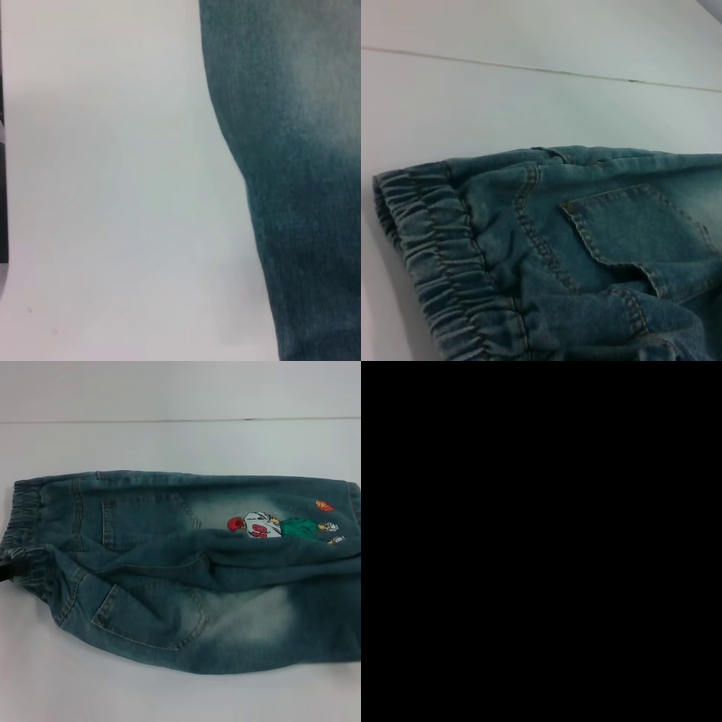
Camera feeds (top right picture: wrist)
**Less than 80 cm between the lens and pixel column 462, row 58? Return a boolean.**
true

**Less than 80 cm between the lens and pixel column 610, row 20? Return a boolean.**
true

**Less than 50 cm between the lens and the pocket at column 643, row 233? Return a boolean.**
true

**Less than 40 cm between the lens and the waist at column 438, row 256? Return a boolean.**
true

